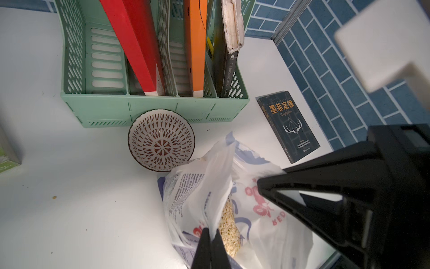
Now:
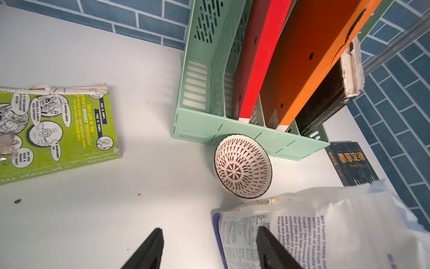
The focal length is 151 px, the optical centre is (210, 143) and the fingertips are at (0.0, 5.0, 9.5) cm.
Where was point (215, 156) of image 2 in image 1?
[129, 139]
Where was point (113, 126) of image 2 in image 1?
out of view
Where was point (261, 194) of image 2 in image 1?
[184, 163]
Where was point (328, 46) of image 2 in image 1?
[189, 2]
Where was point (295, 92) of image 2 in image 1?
[191, 54]
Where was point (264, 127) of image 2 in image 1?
[177, 97]
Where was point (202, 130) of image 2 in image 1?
[113, 113]
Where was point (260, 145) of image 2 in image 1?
[181, 115]
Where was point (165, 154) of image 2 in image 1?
[78, 147]
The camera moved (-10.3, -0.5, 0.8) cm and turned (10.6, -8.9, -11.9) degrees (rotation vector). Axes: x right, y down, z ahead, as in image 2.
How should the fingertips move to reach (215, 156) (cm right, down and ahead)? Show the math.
Same point in image 1: (129, 139)
Lens distortion: small
With the camera's turn undone = (129, 139) rotated by (-10.6, 8.9, 11.9) degrees = (156, 153)
Parallax in x = 156 - 215 = -59 px
Pixels from centre = 156 - 210 = -54 px
Depth = (focal length * move right - pixels from centre * move ahead) / parallax = (151 * (-10.3) - (-54) * 0.8) / (-59) = (-1555.3 - (-43.2)) / (-59) = -1512.1 / (-59) = 25.6 cm
Right of the camera ≈ 0.9 cm
Down from the camera ≈ 2.0 cm
From the fingertips = (right, down, depth) - fingertips = (0.9, 2.0, 25.6) - (0.0, 5.0, 9.5) = (0.9, -3.0, 16.1) cm
Between the fingers? no
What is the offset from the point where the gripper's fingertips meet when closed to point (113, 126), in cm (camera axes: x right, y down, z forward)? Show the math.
Same point in image 1: out of view, so can't triangulate
Depth by eye ≈ 25.3 cm
Right of the camera = (x - centre x) * depth / focal length = (113 - 210) * 25.3 / 151 = -16.3 cm
Down from the camera = (y - centre y) * depth / focal length = (126 - 143) * 25.3 / 151 = -2.8 cm
From the fingertips = (right, down, depth) - fingertips = (-16.3, -2.8, 25.3) - (0.0, 5.0, 9.5) = (-16.3, -7.8, 15.8) cm
Between the fingers? no
